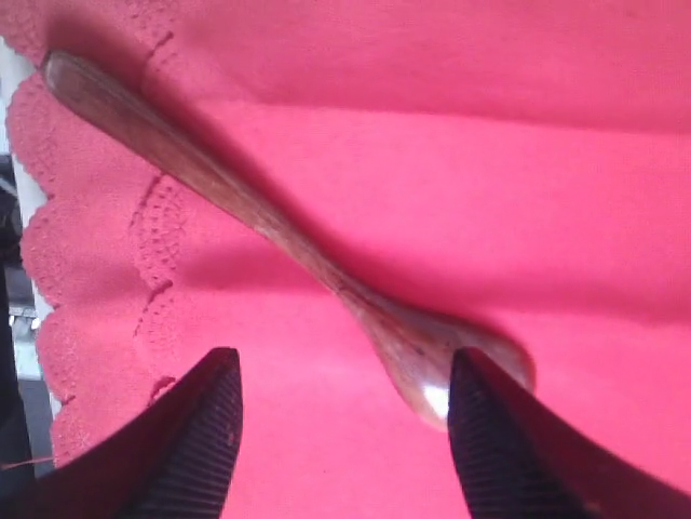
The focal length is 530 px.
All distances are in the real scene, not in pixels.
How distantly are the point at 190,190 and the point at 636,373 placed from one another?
153mm

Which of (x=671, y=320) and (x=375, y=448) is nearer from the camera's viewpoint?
(x=671, y=320)

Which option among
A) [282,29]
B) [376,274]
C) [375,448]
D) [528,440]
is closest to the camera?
[528,440]

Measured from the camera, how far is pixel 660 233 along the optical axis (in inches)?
6.23

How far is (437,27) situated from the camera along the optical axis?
0.140m

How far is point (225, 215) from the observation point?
16.1 cm

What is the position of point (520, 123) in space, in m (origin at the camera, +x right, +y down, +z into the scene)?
(0.049, -0.032, 0.148)

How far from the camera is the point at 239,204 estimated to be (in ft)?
0.519

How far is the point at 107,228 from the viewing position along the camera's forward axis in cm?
16.5

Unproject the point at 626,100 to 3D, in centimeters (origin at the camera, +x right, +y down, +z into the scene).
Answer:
(7.6, -3.7, 14.5)

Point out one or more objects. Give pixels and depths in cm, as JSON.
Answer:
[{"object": "dark wooden spoon", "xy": [271, 229], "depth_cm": 16.1}]

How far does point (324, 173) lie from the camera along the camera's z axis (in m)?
0.155

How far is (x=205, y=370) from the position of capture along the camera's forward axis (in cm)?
10.2

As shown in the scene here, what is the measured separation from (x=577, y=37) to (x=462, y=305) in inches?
3.25

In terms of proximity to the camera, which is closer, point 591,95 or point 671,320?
point 591,95

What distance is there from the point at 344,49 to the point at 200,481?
108 millimetres

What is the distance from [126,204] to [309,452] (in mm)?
108

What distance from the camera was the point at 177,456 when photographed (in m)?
0.077
